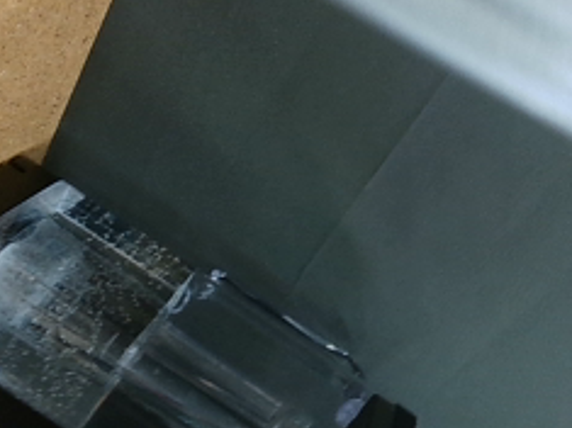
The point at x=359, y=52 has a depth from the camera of 43 cm.
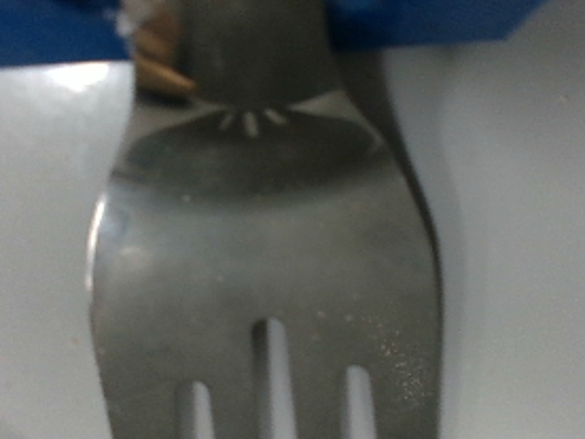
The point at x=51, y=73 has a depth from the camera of 7 cm.
